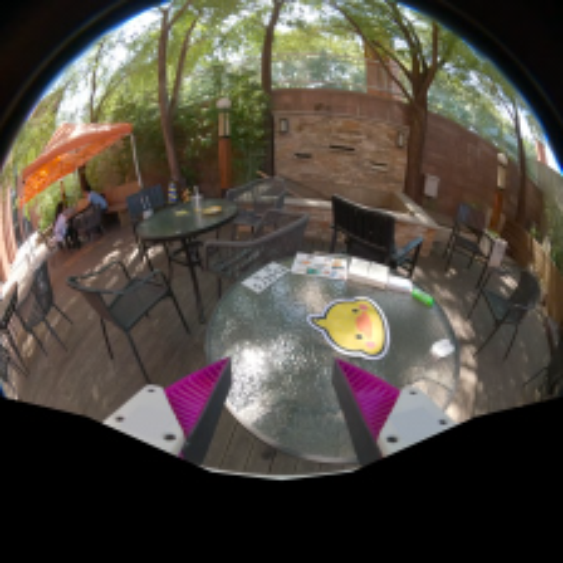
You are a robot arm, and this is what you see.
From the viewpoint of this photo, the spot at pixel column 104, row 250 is 2.63 m away.
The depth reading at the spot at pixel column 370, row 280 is 0.74 m.
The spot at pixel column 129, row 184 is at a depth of 3.32 m.
